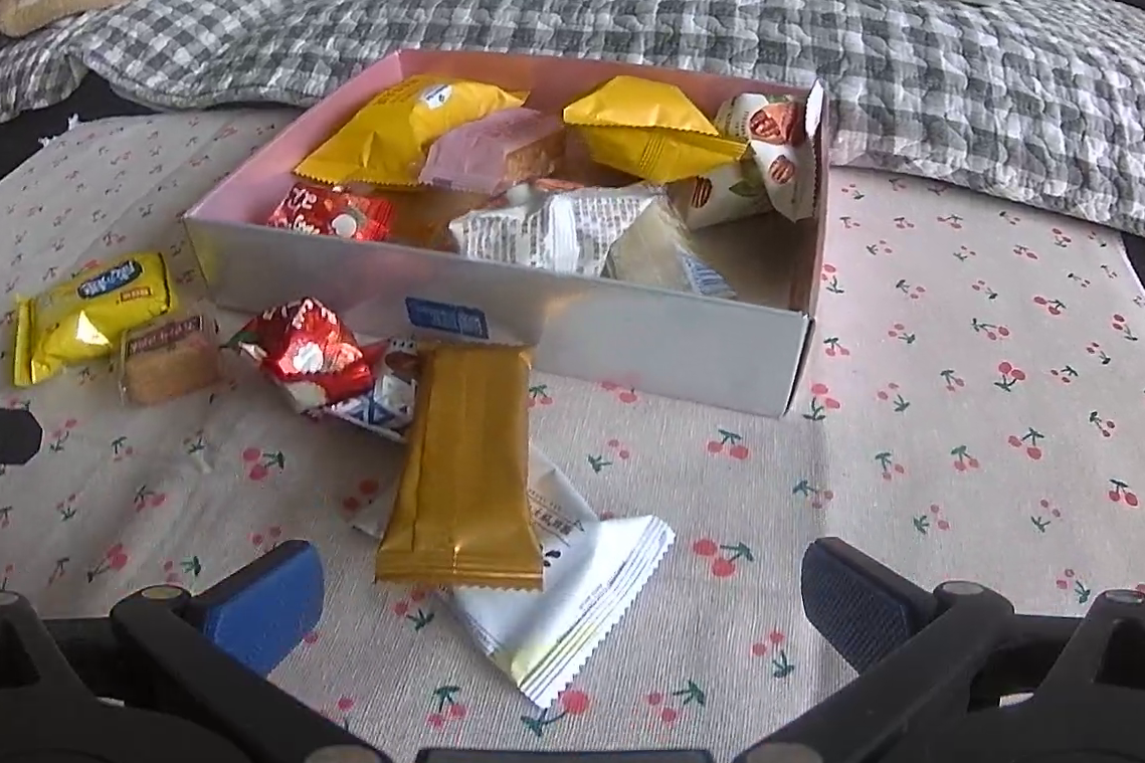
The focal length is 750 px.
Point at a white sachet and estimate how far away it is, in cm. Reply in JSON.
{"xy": [568, 593], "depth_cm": 18.9}
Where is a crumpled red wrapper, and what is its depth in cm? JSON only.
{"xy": [307, 352], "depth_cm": 23.5}
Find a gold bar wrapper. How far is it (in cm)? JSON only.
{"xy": [467, 462], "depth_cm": 20.0}
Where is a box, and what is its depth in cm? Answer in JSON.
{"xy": [648, 342], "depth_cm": 24.7}
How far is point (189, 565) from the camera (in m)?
0.209
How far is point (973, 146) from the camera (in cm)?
35.1
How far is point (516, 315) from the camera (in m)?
0.256
